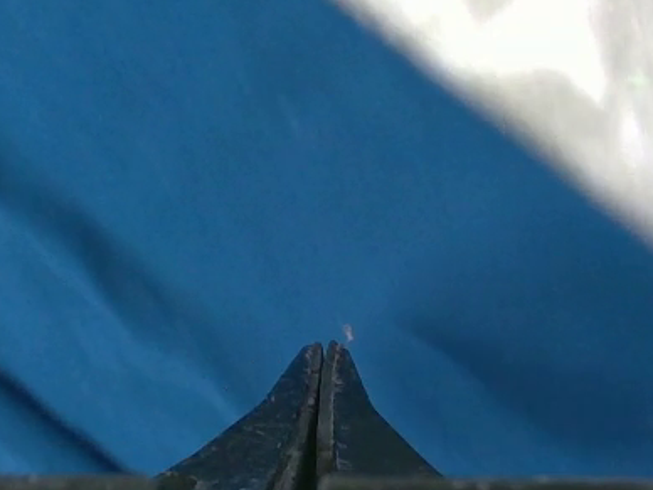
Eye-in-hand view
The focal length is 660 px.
Q1. How far away from the viewer does the spot at (142, 335) sit? No need to be exact.
A1. 19 centimetres.

Q2. What distance is the spot at (320, 406) from the camera at? No need to be exact.
A2. 11 centimetres.

Q3. I need to know which is nearer the camera, the spot at (44, 51) or the spot at (611, 105).
A3. The spot at (611, 105).

Q4. What's the 3D distance the spot at (44, 51) to the spot at (611, 105)? No need to be exact.
A4. 13 centimetres.

Q5. In this picture, how far from the camera is the spot at (123, 340)? No need to be exact.
A5. 19 centimetres.

Q6. Not the pixel distance, the real one: how far is the spot at (307, 275) from the spot at (142, 335)? No need to be exact.
A6. 6 centimetres.

Q7. How much distance separates the camera from the spot at (224, 253)? No need to be exact.
A7. 17 centimetres.

